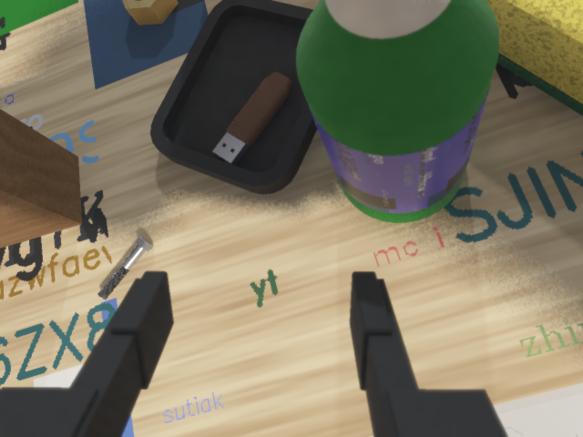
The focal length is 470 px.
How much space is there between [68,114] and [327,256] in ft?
0.550

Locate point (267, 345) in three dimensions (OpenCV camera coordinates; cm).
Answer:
(-1.0, 5.4, 20.0)

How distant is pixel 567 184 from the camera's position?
0.190 m

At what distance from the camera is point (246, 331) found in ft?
0.670

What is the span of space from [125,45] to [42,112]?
0.198 feet

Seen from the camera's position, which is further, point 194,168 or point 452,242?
point 194,168

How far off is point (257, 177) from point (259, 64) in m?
0.065

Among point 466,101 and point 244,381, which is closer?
point 466,101

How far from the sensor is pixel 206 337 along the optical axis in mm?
208

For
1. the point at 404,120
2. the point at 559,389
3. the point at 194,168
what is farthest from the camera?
the point at 194,168

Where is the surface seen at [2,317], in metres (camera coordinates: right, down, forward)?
(-0.144, 0.049, 0.235)

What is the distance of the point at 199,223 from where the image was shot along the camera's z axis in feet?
0.735

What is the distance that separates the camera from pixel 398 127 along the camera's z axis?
0.122 m

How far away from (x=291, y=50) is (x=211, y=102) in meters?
0.048

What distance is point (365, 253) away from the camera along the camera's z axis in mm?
201

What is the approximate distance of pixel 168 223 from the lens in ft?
0.749

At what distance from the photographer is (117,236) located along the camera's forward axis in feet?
0.764
